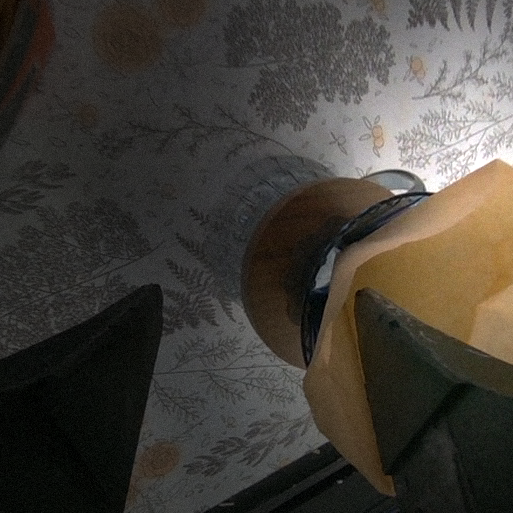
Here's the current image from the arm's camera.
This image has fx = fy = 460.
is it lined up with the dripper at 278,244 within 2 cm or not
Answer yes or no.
No
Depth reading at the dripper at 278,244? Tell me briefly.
21.3 cm, roughly.
